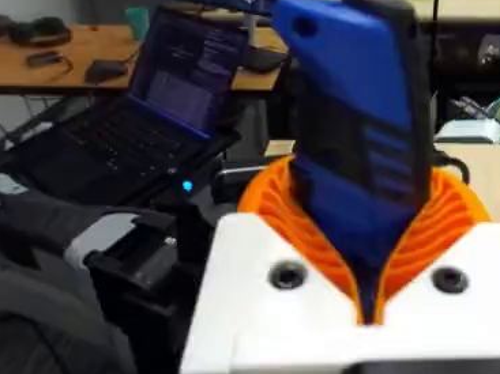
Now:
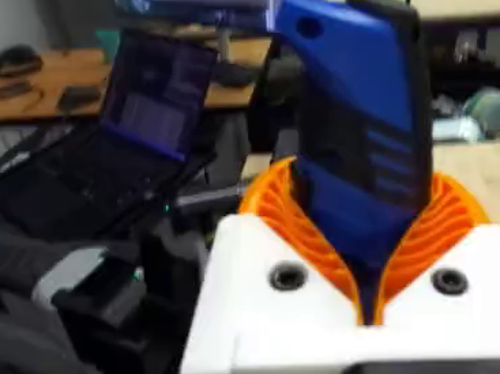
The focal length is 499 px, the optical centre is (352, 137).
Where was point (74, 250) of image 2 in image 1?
[106, 215]
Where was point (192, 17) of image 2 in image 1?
[222, 0]
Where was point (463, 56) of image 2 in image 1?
[487, 60]
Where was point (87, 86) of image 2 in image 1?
[115, 61]
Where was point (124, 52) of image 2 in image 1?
[155, 30]
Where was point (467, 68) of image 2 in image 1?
[491, 72]
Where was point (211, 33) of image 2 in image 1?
[241, 17]
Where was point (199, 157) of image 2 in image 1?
[224, 136]
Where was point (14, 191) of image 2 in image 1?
[40, 156]
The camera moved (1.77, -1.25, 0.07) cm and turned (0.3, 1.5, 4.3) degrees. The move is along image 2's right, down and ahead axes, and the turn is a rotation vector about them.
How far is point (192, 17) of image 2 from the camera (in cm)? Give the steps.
Same point in image 1: (222, 0)
Lens distortion: small
Without the rotation = (222, 0) rotated by (-0.3, -1.5, -4.3) degrees = (198, 12)
Shift in x = 198 - 192 = 6 px, too small to triangulate
Estimated depth ~ 152.4 cm
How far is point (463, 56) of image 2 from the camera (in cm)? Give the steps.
Same point in image 1: (487, 60)
Lens distortion: small
Without the rotation = (487, 60) rotated by (-0.3, -1.5, -4.3) degrees = (467, 54)
Shift in x = 467 - 463 = 4 px, too small to triangulate
Estimated depth ~ 257.4 cm
